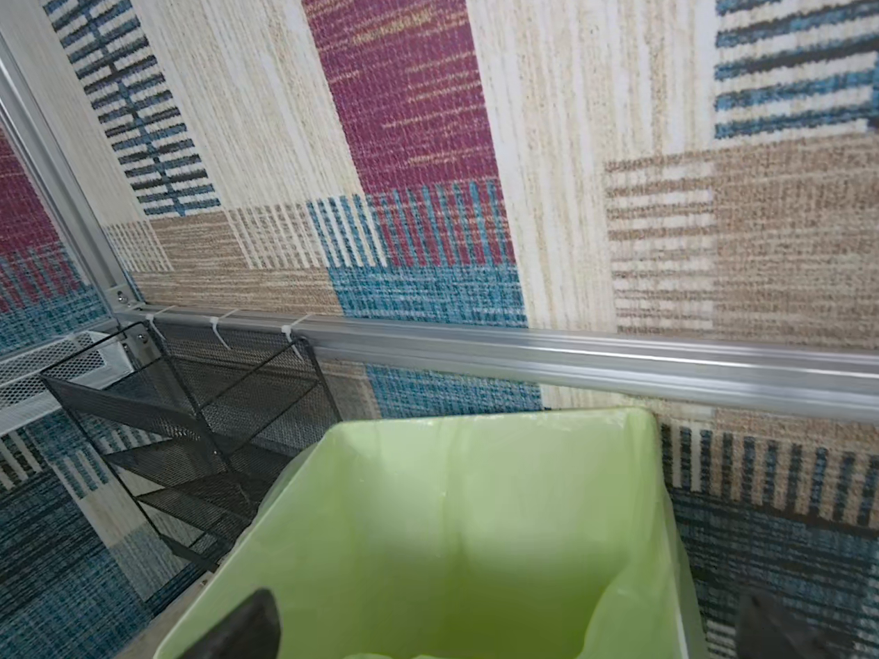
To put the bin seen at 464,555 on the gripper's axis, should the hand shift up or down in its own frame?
down
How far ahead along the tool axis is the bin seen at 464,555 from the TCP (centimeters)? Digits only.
26.8
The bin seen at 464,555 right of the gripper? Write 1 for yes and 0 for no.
0
